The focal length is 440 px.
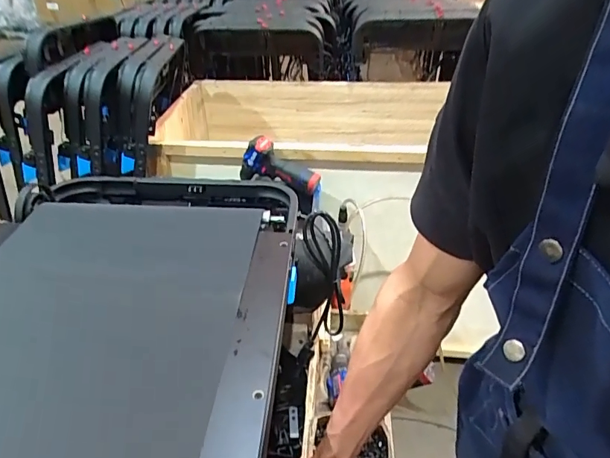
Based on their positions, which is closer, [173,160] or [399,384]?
[399,384]

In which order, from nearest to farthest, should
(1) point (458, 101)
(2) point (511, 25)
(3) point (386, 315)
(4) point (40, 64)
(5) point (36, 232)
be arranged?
(2) point (511, 25) → (1) point (458, 101) → (3) point (386, 315) → (5) point (36, 232) → (4) point (40, 64)

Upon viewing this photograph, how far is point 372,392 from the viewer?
47.6cm

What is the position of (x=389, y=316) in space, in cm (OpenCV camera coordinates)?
(8.5, 8.8, 45.0)

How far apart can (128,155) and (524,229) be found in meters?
0.997

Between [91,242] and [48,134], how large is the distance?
0.524 metres

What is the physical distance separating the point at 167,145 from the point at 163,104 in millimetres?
371

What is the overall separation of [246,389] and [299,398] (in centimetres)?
36.3

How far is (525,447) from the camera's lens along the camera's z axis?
429mm

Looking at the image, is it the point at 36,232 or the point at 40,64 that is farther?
the point at 40,64

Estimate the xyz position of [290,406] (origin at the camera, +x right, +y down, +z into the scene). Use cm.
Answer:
(-2.4, 29.9, 74.7)

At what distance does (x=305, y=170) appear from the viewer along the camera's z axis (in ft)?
3.676

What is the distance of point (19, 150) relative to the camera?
109.5 centimetres

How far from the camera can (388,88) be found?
5.321 feet

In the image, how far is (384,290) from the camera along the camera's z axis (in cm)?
45.6

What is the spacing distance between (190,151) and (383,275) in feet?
2.207

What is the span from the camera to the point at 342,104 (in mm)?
1682

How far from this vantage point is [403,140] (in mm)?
1714

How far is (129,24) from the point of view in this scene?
1.466m

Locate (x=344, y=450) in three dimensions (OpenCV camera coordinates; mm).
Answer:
(44, 250, 501)

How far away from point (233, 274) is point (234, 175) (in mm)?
501

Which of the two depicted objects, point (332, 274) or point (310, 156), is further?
point (310, 156)

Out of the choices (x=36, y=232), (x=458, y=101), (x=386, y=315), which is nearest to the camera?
(x=458, y=101)
